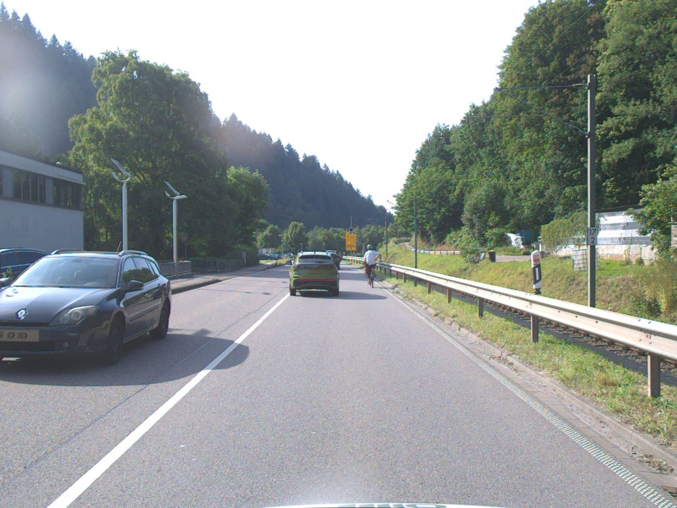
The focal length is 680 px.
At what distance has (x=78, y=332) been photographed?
9262 millimetres

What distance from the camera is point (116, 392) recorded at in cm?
751

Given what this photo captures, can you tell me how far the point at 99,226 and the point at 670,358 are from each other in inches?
1793

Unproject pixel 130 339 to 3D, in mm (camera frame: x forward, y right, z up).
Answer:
(9950, -2995, -1170)

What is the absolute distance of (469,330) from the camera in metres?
12.8

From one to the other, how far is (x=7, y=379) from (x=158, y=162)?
4338cm

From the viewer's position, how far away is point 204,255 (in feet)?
184

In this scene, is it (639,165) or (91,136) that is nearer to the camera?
(91,136)

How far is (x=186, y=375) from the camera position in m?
8.45

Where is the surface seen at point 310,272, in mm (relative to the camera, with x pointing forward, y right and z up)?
(22787, -930, -587)

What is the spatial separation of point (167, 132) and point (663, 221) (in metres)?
33.9

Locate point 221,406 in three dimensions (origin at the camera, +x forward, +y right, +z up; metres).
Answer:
(6.80, -1.16, -1.44)

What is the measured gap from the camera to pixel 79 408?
21.8ft

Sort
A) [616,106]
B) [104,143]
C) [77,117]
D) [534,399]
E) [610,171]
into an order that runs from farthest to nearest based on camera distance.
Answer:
[610,171] → [616,106] → [77,117] → [104,143] → [534,399]

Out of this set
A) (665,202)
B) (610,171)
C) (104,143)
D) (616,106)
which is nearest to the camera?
(665,202)

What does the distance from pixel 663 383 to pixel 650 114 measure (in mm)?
67659

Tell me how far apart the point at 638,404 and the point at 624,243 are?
35661mm

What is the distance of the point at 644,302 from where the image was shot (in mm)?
22793

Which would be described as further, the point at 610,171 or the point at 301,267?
the point at 610,171

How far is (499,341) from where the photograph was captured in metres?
11.1

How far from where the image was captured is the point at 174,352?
34.5 feet

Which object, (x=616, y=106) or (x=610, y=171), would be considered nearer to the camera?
(x=616, y=106)

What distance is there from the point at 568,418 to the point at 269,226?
66.0 meters
